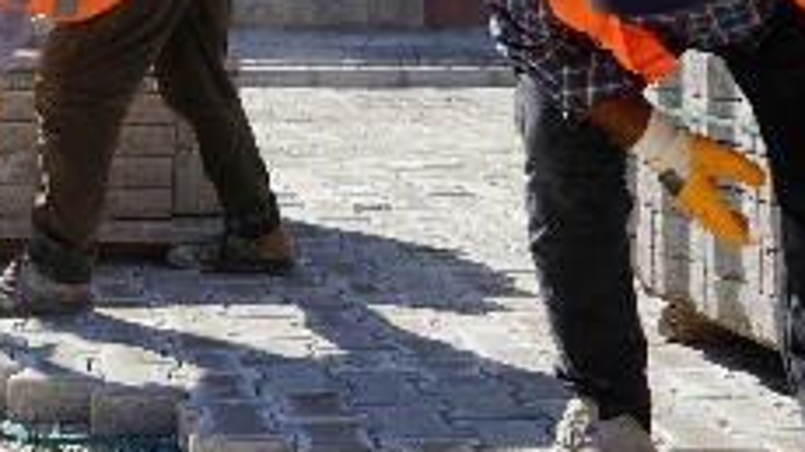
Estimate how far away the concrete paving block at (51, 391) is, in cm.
452.3
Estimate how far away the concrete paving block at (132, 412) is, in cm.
438.7
